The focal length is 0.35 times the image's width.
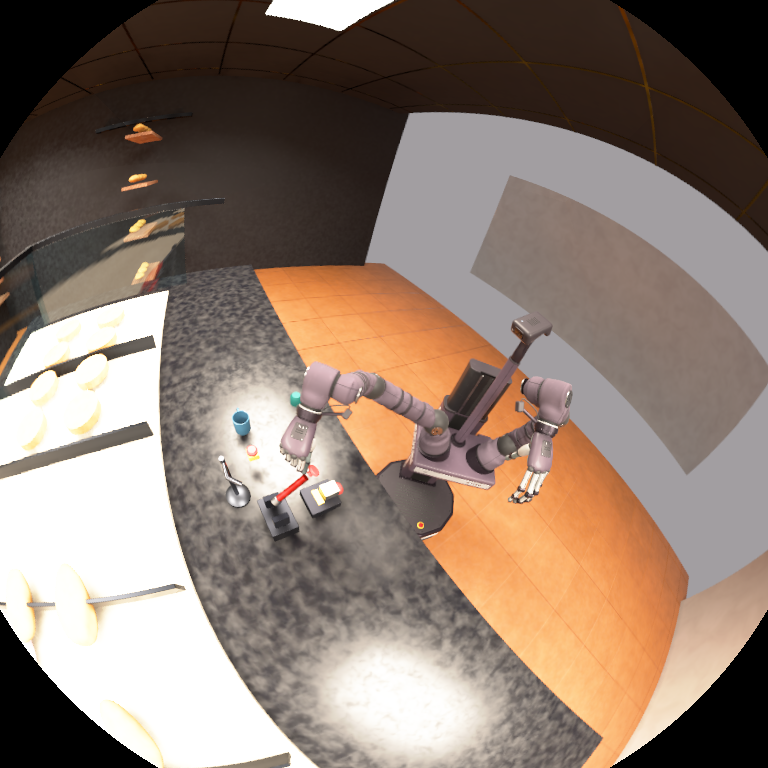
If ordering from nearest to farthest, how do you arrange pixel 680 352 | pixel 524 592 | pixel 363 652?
pixel 363 652 < pixel 524 592 < pixel 680 352

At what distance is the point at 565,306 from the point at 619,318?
5.131 feet

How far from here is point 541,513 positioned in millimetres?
2086

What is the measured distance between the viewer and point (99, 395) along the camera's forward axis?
2.476 ft

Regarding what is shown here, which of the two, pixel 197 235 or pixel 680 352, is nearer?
pixel 197 235

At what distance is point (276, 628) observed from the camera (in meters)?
0.494

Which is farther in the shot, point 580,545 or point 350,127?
point 350,127

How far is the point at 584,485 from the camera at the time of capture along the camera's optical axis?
2473mm

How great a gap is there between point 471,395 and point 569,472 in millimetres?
2469

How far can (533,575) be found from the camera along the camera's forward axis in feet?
5.238

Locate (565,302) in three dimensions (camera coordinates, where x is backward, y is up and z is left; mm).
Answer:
(-5794, 2172, -4837)

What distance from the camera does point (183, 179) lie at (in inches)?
92.33

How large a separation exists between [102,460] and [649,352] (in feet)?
27.377

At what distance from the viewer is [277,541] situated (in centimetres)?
70.1

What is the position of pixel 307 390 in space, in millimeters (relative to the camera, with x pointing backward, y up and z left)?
(-605, -15, 177)

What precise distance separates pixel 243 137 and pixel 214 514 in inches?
186.47

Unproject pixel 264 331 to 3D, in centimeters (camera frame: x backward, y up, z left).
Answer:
(-144.2, 30.6, 69.8)

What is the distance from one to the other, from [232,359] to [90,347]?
3.069 ft

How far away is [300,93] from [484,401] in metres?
5.025

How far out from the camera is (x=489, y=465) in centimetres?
117.6

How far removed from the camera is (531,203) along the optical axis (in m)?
5.580

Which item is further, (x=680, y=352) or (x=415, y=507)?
(x=680, y=352)

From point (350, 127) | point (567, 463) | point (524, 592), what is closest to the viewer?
point (524, 592)
